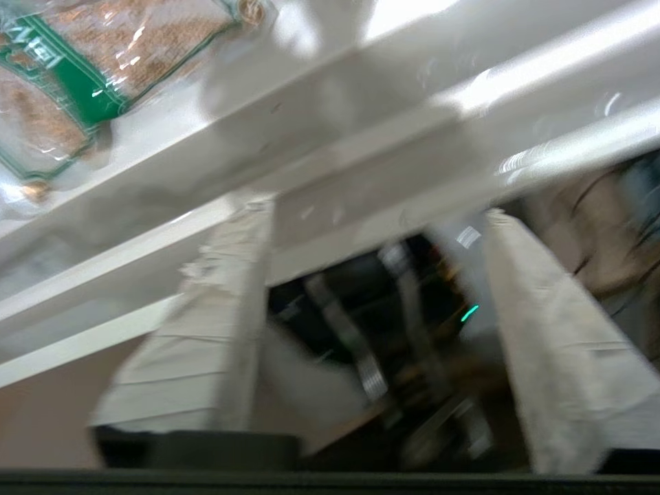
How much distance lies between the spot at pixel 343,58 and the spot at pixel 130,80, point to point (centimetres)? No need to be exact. 16
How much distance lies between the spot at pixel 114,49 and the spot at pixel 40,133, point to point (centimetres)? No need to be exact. 11
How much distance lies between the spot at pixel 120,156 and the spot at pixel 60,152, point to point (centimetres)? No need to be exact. 5
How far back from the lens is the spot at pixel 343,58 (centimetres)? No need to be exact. 36
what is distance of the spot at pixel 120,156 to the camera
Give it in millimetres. 429
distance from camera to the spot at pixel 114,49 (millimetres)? 322
